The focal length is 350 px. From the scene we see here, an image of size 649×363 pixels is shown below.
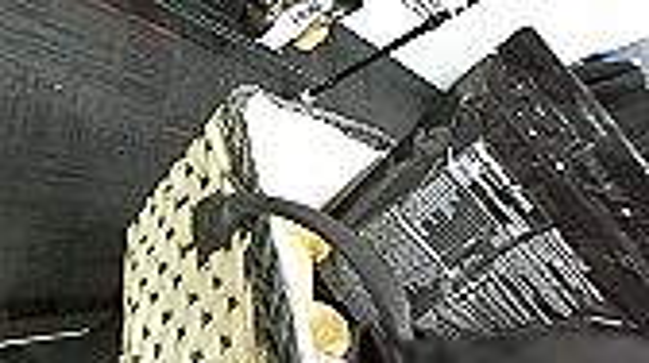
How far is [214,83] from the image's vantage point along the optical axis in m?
0.444

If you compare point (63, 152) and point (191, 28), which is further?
point (191, 28)

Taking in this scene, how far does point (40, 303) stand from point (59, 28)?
25.6 cm

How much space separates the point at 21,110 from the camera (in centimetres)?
30.1

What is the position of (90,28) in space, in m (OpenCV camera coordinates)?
(-0.235, -0.166, 0.352)

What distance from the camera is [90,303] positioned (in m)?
0.310

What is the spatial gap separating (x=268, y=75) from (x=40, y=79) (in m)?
0.279

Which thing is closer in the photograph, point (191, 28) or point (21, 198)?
point (21, 198)

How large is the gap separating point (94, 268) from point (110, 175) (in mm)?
90

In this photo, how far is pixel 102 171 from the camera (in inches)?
13.28

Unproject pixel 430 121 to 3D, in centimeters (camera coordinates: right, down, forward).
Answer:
(8.6, -5.4, 26.7)

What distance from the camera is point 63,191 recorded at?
313 mm

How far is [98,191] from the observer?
0.332m

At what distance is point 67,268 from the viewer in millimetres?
304

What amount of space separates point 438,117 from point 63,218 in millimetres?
333

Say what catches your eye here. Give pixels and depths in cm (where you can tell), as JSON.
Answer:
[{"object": "basket", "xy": [198, 283]}, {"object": "floor", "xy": [83, 133], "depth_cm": 33.2}]

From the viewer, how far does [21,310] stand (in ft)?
0.909
